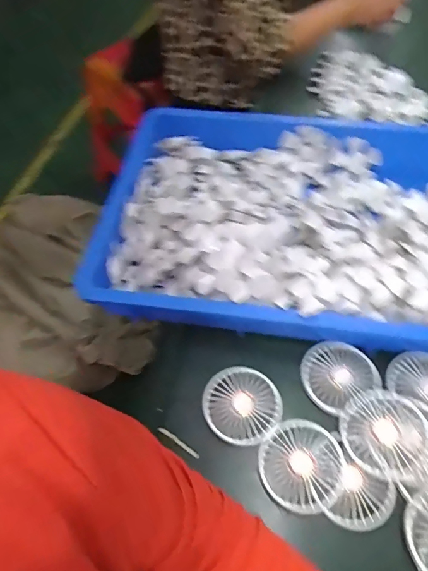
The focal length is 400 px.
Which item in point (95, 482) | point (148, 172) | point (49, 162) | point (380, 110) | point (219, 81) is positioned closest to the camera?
point (95, 482)

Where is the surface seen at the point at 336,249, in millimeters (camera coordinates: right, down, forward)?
(154, -45, 505)

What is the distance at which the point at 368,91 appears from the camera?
0.825 m

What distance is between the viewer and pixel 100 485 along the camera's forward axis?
200mm

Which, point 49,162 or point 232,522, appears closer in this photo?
point 232,522

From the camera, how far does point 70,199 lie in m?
1.216

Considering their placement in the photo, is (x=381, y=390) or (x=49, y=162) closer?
(x=381, y=390)

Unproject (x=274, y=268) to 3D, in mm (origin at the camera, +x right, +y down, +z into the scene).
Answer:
(75, -22, 501)

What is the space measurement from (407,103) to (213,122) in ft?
1.271

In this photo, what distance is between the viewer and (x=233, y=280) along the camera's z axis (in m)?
0.474

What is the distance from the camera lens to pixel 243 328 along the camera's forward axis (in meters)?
0.511

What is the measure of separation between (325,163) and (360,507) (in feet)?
1.638

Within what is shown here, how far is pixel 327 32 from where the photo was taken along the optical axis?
2.723 feet

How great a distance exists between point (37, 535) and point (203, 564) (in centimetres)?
21.3

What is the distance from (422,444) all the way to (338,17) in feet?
2.653

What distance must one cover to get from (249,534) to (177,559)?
65 mm

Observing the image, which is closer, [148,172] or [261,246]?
[261,246]

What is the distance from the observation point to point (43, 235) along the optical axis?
1.240 metres

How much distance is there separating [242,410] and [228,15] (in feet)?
2.427

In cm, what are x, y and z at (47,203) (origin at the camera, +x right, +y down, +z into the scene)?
(-51.8, -25.7, 125.6)

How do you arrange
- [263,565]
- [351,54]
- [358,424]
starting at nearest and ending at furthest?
[263,565] < [358,424] < [351,54]

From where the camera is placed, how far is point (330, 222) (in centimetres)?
56.4

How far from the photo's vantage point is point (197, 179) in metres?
0.660
